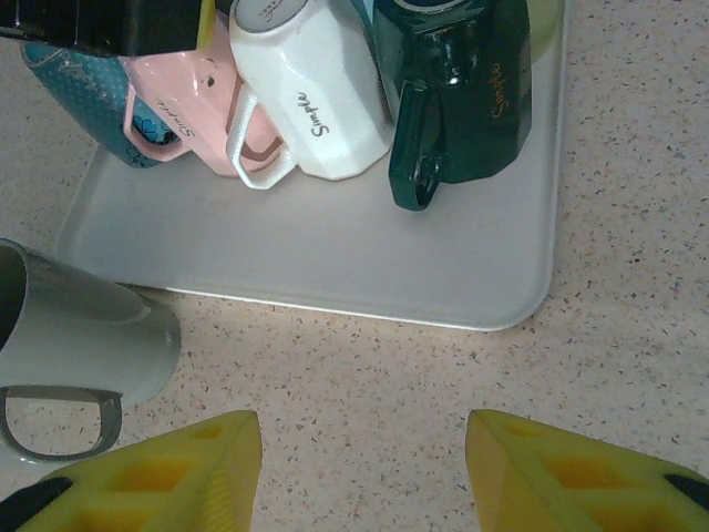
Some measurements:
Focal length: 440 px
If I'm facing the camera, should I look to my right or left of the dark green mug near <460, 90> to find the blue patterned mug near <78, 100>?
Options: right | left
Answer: right
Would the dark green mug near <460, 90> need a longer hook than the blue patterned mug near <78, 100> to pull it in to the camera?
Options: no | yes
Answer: no
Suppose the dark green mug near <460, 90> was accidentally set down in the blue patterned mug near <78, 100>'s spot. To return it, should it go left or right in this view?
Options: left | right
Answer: right
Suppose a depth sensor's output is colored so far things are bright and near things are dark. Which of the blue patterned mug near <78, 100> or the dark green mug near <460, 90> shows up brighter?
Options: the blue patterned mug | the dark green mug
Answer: the blue patterned mug
